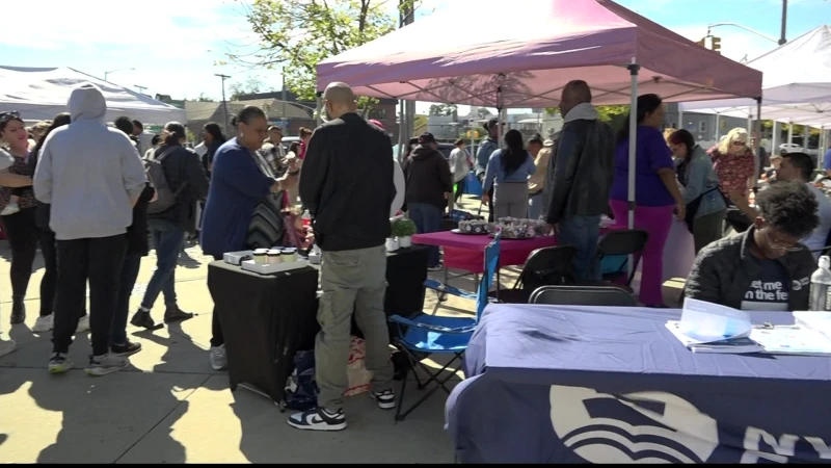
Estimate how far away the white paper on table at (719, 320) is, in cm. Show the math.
Endpoints: (681, 314), (751, 330)
Real size: about 25.3 cm
Apparent size = sqrt((751 - 681)^2 + (330 - 314)^2) = 72 px
Focal length: about 650 px
Distance from the camera = focal length * real size / apparent size = 650 * 25.3 / 72 = 228.4 cm
